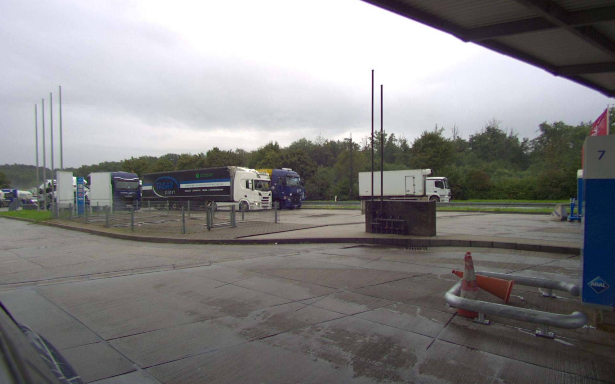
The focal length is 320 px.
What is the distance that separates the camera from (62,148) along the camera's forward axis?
81.7ft

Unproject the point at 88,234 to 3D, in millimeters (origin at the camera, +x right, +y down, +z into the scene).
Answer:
(-8987, 1705, 13028)

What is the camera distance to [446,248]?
8.66 meters

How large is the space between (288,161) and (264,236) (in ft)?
139

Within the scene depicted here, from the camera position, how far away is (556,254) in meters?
7.53

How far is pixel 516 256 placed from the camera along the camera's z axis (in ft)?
23.9

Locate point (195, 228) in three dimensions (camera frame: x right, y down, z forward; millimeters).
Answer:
(-4482, 1410, 12771)

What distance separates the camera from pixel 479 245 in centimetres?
862

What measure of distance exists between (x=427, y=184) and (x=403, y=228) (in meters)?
29.4

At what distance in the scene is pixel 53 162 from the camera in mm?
26472

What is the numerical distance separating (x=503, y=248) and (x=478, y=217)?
12.3 metres

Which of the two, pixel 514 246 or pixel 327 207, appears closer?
pixel 514 246

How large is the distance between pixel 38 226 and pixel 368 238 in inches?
713

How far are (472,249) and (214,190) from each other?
83.2ft

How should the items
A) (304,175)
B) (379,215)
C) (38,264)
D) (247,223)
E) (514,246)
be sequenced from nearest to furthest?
(38,264)
(514,246)
(379,215)
(247,223)
(304,175)

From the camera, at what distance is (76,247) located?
9537 millimetres

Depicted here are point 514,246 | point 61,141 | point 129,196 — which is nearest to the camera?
point 514,246

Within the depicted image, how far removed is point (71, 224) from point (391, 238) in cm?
1573

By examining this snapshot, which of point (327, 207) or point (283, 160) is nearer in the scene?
point (327, 207)

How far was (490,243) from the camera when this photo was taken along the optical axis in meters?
8.52

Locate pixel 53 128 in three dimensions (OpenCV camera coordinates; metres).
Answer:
(-21.35, -5.17, 26.64)

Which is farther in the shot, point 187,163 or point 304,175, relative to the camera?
point 187,163

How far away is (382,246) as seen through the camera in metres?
9.34
